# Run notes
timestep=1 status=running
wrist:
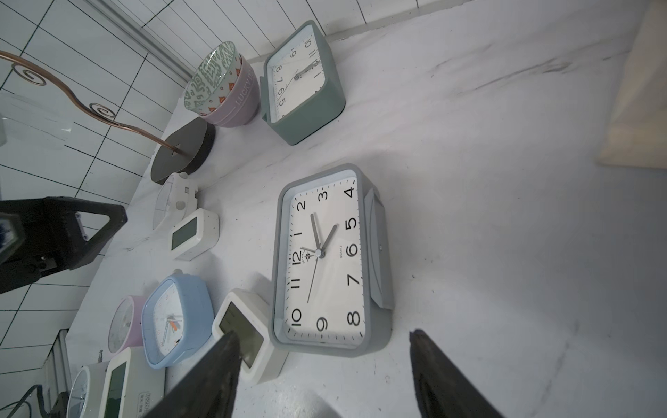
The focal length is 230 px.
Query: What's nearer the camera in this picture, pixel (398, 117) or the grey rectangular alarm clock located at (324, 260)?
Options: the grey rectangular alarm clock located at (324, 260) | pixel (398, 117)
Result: the grey rectangular alarm clock located at (324, 260)
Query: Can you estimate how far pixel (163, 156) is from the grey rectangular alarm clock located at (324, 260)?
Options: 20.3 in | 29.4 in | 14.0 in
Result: 20.3 in
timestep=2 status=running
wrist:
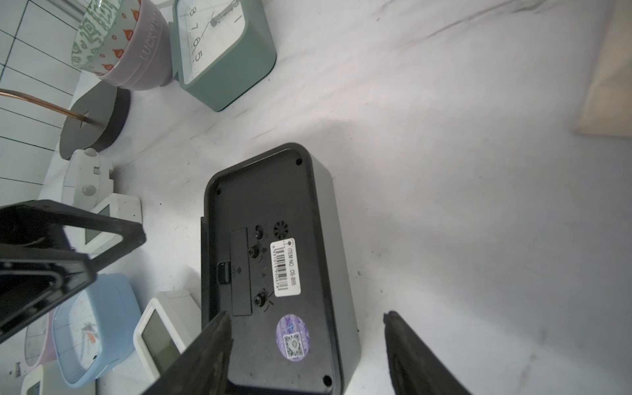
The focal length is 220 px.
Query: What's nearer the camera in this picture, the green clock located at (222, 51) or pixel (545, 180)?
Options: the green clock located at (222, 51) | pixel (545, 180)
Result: pixel (545, 180)
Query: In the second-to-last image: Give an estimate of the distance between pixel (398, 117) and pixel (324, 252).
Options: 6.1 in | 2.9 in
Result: 6.1 in
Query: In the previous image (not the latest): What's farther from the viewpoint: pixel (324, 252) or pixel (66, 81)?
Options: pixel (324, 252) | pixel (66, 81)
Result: pixel (66, 81)
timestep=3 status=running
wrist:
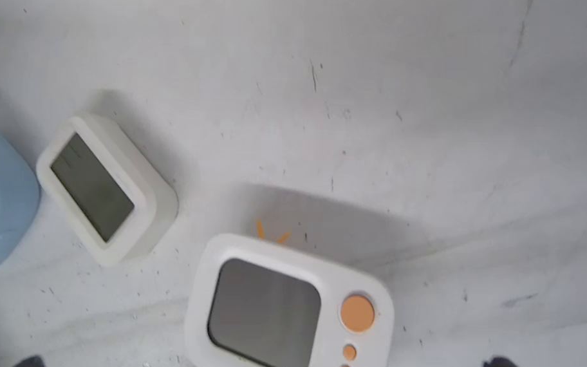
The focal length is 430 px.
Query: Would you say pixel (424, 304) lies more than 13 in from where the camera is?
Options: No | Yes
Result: No
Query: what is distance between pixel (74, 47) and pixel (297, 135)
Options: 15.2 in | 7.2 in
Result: 7.2 in
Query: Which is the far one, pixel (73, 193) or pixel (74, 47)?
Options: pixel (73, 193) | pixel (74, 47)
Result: pixel (74, 47)
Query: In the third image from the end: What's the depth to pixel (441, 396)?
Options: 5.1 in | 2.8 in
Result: 2.8 in
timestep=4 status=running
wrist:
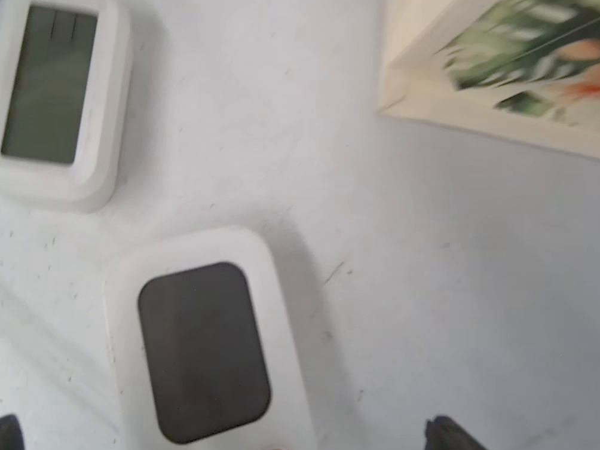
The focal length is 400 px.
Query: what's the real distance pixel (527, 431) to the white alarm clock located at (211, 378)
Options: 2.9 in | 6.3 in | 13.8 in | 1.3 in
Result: 6.3 in
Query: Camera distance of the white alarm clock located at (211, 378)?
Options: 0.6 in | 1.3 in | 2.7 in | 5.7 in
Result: 5.7 in
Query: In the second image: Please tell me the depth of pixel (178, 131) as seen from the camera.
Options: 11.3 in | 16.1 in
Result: 11.3 in
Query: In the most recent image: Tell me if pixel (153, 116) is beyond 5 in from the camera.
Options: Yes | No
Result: Yes
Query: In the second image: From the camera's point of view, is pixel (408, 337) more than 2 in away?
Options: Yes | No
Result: Yes
